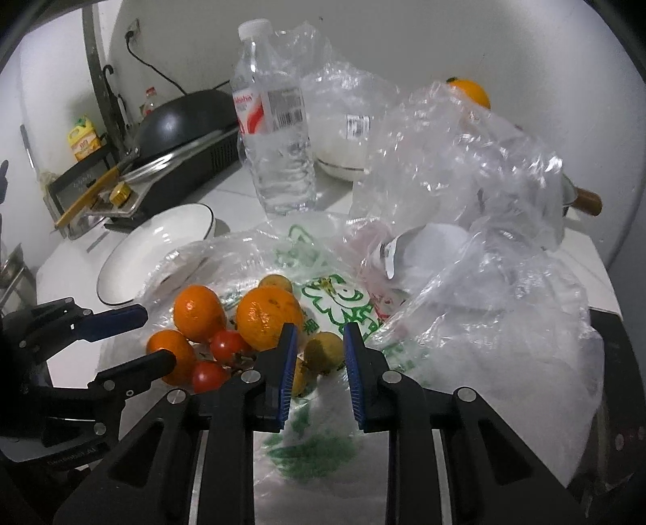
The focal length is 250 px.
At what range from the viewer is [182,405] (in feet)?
0.20

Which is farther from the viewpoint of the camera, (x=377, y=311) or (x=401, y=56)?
(x=401, y=56)

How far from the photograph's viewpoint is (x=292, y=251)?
0.21 meters

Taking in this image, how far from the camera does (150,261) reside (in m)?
0.27

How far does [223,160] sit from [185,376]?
440mm

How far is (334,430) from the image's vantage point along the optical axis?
0.12 meters

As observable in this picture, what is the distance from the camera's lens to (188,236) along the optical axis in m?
0.29

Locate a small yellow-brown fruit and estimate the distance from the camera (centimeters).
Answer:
[323,347], 14.1 centimeters

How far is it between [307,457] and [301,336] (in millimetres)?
82

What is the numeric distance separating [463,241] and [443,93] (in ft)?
0.34

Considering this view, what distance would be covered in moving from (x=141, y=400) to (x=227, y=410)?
151 mm

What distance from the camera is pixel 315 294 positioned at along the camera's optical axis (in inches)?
7.76

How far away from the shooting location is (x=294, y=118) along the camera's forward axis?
20.3 centimetres

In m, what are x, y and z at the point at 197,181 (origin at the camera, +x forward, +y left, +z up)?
(0.409, 0.230, 0.154)

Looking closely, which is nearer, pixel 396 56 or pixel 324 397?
pixel 324 397

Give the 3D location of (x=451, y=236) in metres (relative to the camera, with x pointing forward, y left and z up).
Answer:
(0.139, -0.082, 0.017)

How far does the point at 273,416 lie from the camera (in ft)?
0.21
